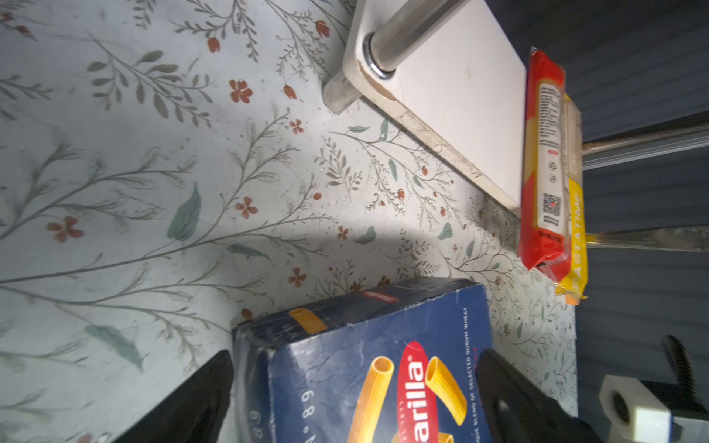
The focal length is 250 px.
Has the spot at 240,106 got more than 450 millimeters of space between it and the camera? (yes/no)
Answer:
No
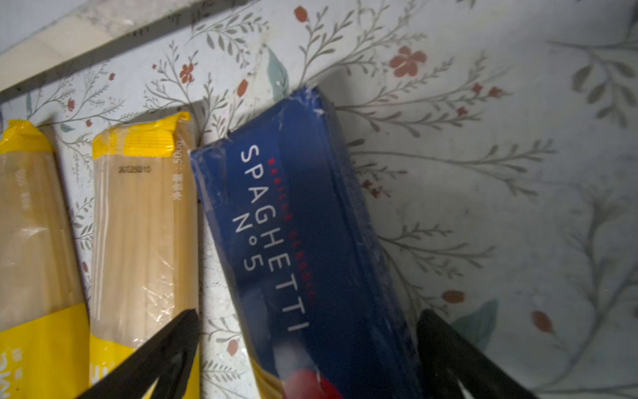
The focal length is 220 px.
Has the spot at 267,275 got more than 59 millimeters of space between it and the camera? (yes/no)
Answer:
Yes
